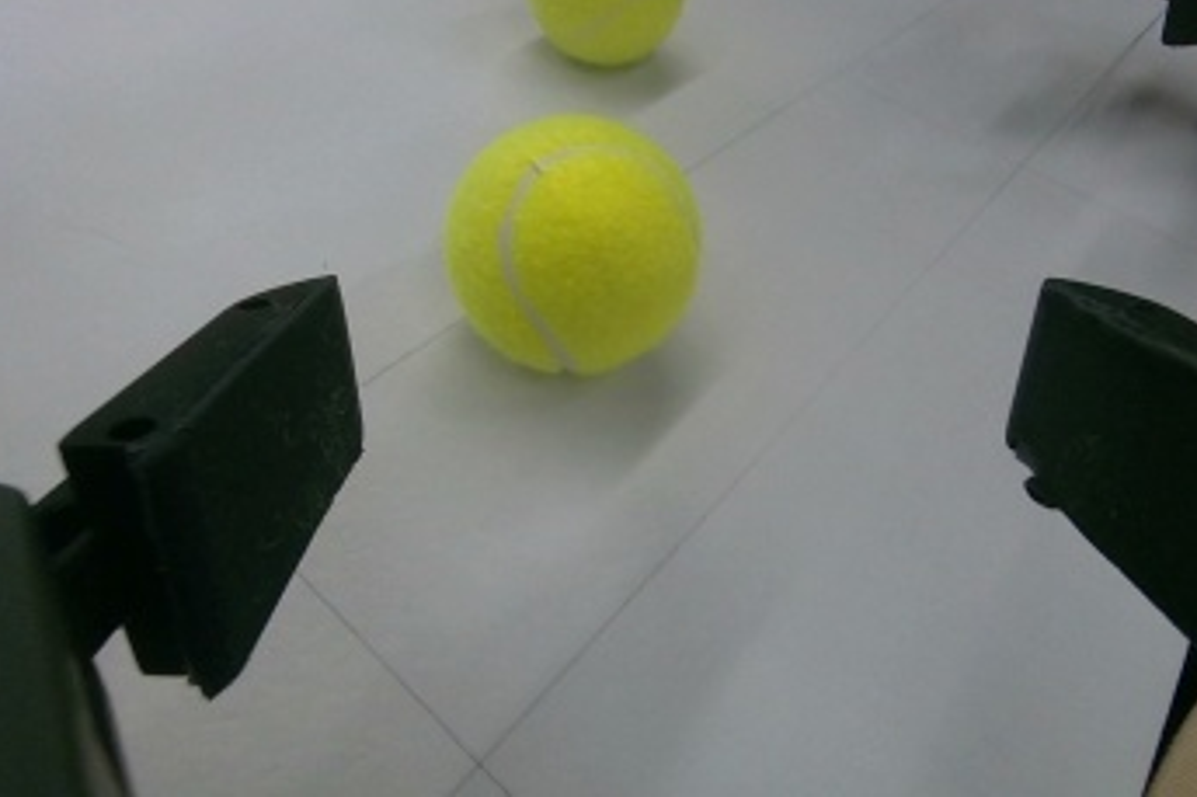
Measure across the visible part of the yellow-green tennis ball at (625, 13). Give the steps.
Actual span: about 5.9 cm
Edges: (534, 13), (680, 13)
Apparent span = 680 - 534 = 146 px
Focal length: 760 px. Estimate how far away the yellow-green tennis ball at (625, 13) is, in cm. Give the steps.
Distance from the camera = focal length * actual span / apparent span = 760 * 5.9 / 146 = 30.7 cm
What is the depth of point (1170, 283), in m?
0.279
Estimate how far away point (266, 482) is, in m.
0.076
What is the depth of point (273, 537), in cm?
7.7
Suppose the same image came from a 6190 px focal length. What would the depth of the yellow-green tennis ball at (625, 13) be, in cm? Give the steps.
Distance from the camera = focal length * actual span / apparent span = 6190 * 5.9 / 146 = 250.1 cm
